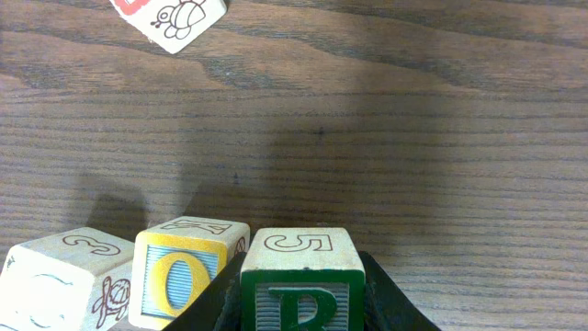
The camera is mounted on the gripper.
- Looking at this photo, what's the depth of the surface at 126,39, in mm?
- 124 mm
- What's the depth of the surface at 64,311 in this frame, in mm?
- 94 mm
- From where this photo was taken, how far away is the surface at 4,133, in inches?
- 5.0 in
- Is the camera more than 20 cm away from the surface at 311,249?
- no
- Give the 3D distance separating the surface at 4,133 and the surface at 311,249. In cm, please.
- 14.3 cm
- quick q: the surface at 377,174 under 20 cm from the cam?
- yes
